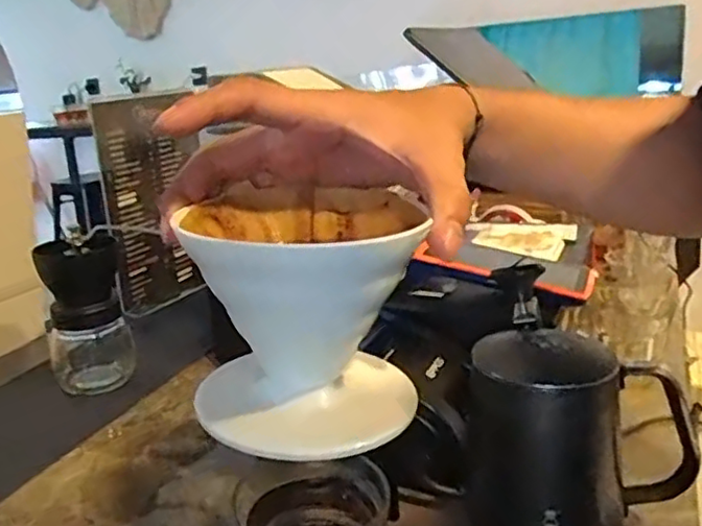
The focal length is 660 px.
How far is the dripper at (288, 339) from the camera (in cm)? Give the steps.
Edge pixels: (366, 189), (366, 451)
Actual size ≈ 12.2 cm
Apparent size = 451 − 189 = 262 px
Distance = focal length × actual size / apparent size = 660 × 12.2 / 262 = 30.7 cm
